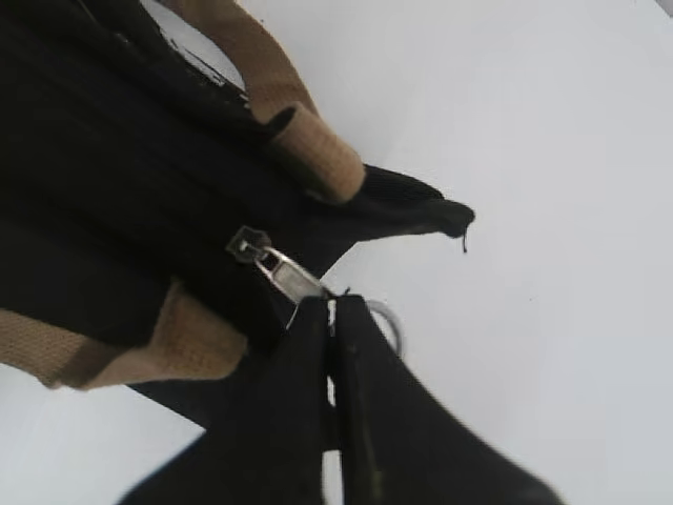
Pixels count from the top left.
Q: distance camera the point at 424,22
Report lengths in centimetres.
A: 33.8 cm
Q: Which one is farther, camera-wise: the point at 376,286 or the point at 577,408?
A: The point at 577,408
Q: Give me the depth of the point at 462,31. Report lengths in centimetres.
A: 34.6 cm
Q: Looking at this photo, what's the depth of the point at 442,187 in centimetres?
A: 35.5 cm
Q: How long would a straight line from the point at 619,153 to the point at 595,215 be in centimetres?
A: 5.0 cm
